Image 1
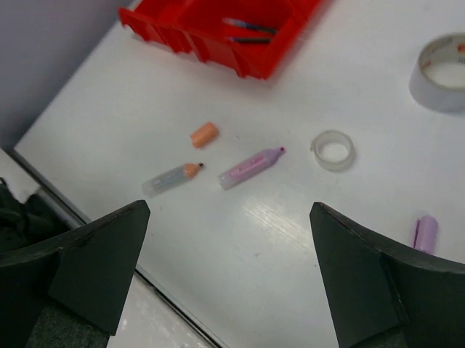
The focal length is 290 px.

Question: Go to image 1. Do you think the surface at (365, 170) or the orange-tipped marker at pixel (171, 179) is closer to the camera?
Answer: the surface at (365, 170)

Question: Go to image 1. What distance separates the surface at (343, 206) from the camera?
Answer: 354 mm

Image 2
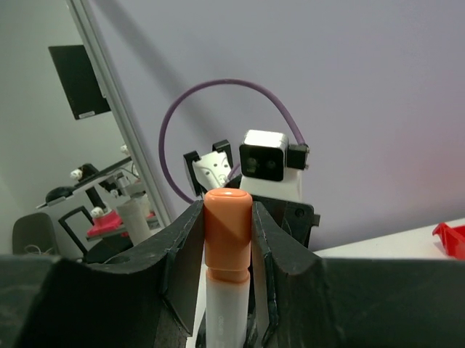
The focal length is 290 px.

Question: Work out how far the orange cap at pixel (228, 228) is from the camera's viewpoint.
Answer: 134 mm

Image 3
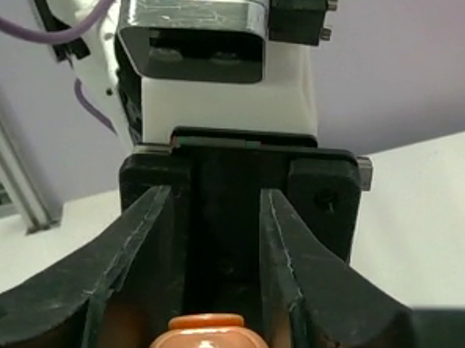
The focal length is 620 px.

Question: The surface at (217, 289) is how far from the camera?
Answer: 220 mm

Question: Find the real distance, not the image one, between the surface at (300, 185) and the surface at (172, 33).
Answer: 60 mm

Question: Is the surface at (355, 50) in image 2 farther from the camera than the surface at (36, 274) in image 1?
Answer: yep

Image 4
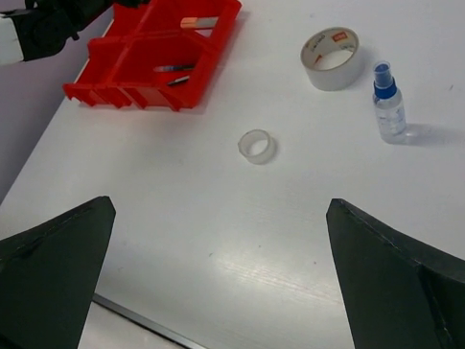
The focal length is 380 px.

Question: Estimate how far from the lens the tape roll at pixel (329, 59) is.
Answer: 584 mm

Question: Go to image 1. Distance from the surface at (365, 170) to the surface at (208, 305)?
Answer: 265 mm

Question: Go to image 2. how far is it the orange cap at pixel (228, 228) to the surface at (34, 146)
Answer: 2808 mm

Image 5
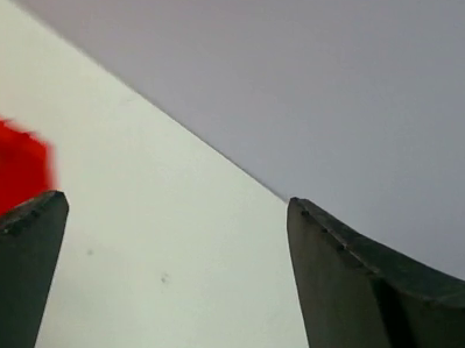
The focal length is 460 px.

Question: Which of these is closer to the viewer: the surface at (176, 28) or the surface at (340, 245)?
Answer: the surface at (340, 245)

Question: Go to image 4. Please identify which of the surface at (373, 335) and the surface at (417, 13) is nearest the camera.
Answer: the surface at (373, 335)

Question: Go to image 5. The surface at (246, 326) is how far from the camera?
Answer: 481 mm

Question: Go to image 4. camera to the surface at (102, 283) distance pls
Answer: 588 mm

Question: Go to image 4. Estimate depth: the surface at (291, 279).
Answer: 458 mm

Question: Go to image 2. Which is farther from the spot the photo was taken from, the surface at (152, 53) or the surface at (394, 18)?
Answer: the surface at (152, 53)

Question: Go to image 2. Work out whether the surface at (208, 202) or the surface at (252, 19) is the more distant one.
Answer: the surface at (252, 19)

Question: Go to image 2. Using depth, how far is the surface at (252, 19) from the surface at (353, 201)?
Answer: 541 mm

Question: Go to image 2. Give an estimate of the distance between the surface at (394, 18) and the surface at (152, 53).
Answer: 597 mm

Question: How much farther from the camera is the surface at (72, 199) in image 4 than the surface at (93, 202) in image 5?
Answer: 366 mm

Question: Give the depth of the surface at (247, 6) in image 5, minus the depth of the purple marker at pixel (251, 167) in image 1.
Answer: -103 mm

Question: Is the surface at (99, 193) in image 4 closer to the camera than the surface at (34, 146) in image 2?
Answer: yep

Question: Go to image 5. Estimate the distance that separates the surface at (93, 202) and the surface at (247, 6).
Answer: 181 mm

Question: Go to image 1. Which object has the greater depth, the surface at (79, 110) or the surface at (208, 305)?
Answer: the surface at (79, 110)

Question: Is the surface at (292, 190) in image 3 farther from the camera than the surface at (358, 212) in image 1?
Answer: nope

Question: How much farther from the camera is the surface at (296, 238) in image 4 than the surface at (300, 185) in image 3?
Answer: 289 mm

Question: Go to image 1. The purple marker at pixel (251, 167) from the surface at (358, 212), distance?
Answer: 150 mm

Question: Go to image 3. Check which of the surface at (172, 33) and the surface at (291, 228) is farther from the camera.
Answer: the surface at (172, 33)

